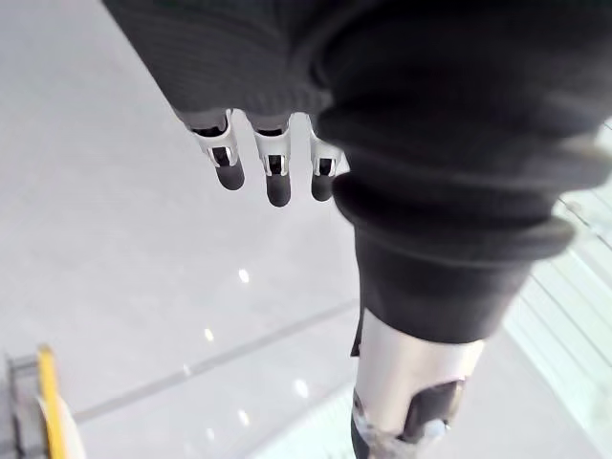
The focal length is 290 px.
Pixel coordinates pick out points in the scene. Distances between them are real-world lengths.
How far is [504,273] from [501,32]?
49mm

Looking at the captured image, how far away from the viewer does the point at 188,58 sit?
63 mm

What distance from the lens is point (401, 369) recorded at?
0.084 meters

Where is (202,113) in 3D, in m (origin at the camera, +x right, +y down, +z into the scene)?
(-0.033, -0.037, 0.084)

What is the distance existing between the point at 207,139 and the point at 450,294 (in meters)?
0.134

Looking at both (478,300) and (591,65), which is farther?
(478,300)

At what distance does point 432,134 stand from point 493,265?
0.106 ft

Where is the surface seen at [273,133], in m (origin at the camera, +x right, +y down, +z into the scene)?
(-0.022, -0.058, 0.158)

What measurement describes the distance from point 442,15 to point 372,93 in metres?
0.015

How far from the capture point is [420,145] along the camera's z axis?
50mm

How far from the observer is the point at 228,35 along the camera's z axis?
54 mm

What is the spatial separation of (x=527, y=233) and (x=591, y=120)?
22mm

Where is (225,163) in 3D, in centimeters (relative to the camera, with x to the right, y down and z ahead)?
(-5.3, -4.6, 17.1)

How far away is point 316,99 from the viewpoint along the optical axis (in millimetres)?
69

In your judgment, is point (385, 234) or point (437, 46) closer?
point (437, 46)

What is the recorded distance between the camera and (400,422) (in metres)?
0.125

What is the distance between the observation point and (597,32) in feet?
0.126

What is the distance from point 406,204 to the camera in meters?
0.061

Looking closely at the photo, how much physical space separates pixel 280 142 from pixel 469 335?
13.9 centimetres

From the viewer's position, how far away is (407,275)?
0.071 metres

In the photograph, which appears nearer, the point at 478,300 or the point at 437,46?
the point at 437,46
